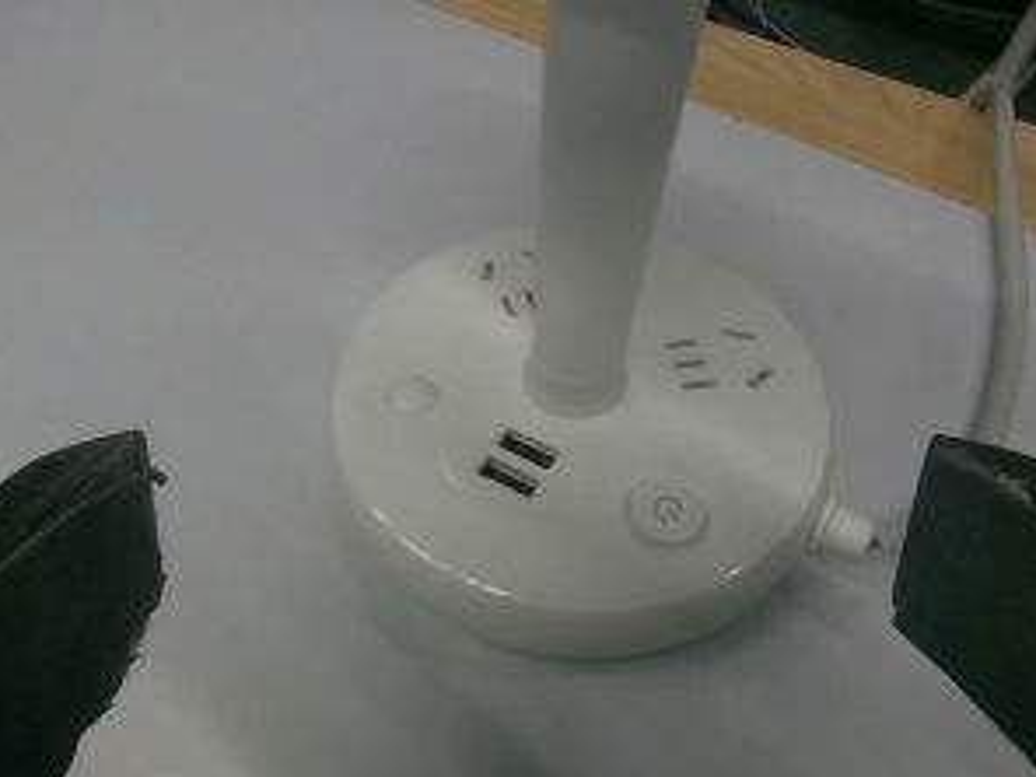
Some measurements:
Question: What's the grasp width for the round button @ (666, 512) in cm?
Answer: around 1.6 cm

Question: Work out how far the round button @ (666, 512) is from the camera's viewpoint. Measure in cm.
Answer: around 15.7 cm

